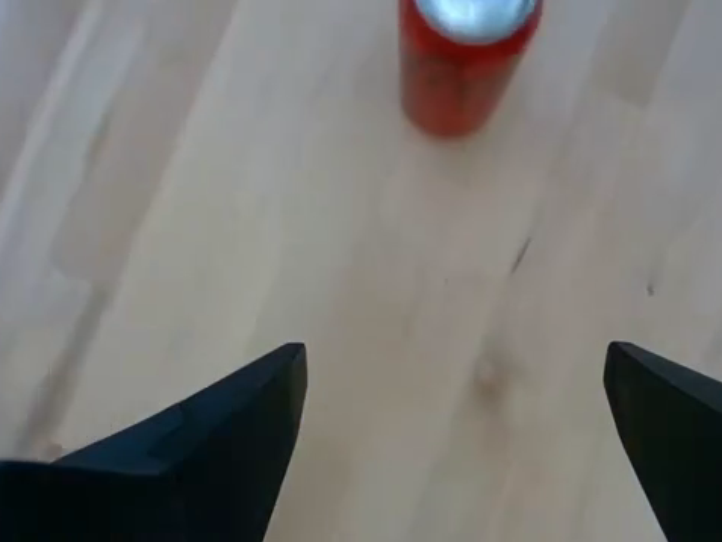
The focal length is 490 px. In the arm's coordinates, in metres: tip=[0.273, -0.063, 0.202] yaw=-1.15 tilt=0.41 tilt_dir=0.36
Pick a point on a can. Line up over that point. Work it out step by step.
Can: at (466, 37)
Where the gripper would land: (413, 328)
Offset right in the image: about 0.017 m
Offset up in the image: about 0.125 m
Image right, in the arm's axes = (cos(yaw), sin(yaw)) = (cos(-1.15), sin(-1.15)) = (0.408, -0.913)
Image up, in the arm's axes = (-sin(yaw), cos(yaw)) = (0.913, 0.408)
Move = offset right * image right + offset up * image up = 0.017 * (0.408, -0.913) + 0.125 * (0.913, 0.408) = (0.121, 0.035) m
New position = tip + move = (0.273, -0.063) + (0.121, 0.035) = (0.394, -0.028) m
Distance to move = sqrt(0.121^2 + 0.035^2) = 0.126 m
Lined up before moving (within 0.02 m)? 0.126 >= 0.02, so no
